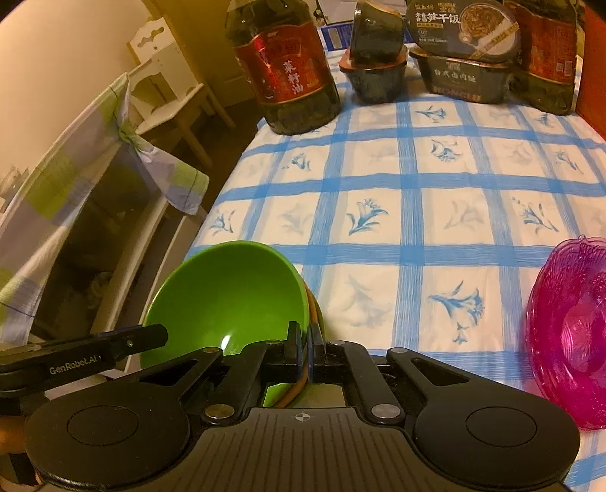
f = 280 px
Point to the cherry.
I can't see the cherry here.
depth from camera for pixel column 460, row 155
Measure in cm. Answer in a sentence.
The z-distance from the camera to pixel column 460, row 155 is 34 cm.
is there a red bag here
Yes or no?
no
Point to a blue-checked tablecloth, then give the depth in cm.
column 417, row 189, 34 cm
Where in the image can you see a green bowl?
column 227, row 299
